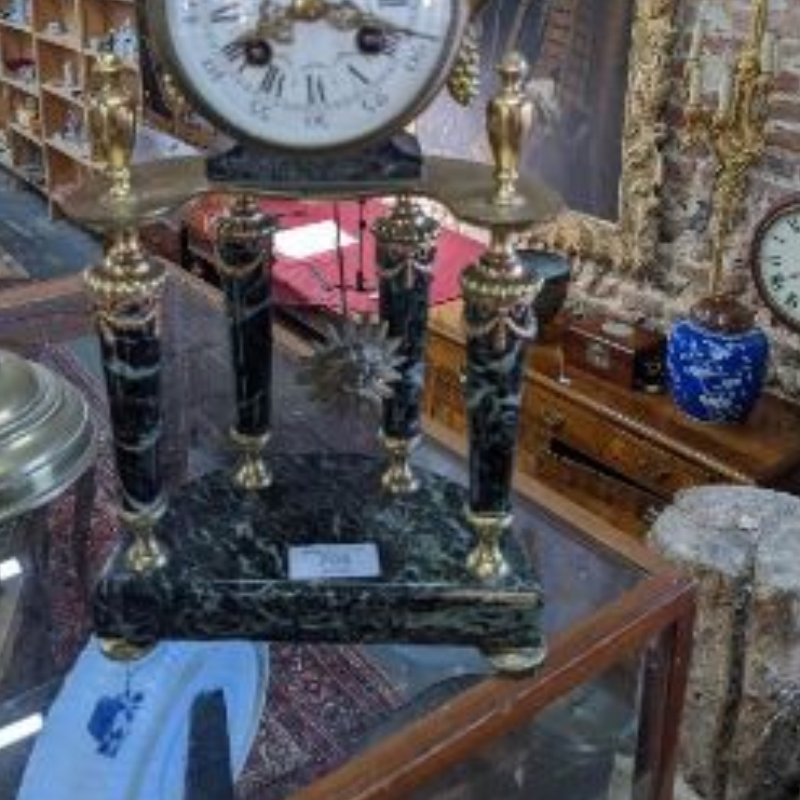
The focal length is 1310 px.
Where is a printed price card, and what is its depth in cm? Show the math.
Position in the image: (335, 561)
Edge pixels: (289, 561), (377, 561)
Span in pixels = 377 - 289 = 88 px
Actual span ≈ 4.1 cm
Distance = focal length × actual span / span in pixels = 1310 × 4.1 / 88 = 61.0 cm
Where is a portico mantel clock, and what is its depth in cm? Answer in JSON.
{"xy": [312, 114], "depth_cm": 56.3}
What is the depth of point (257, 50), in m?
0.558
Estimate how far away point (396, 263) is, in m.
0.670
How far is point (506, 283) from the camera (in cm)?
57.8
